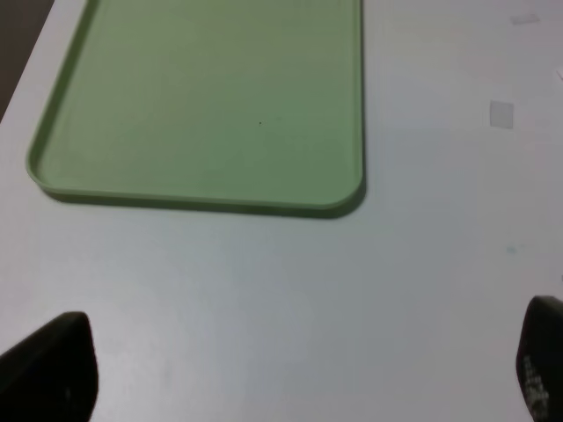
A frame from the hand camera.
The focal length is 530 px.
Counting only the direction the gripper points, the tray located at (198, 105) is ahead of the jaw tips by 340 millimeters.
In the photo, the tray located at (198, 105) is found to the left of the gripper.
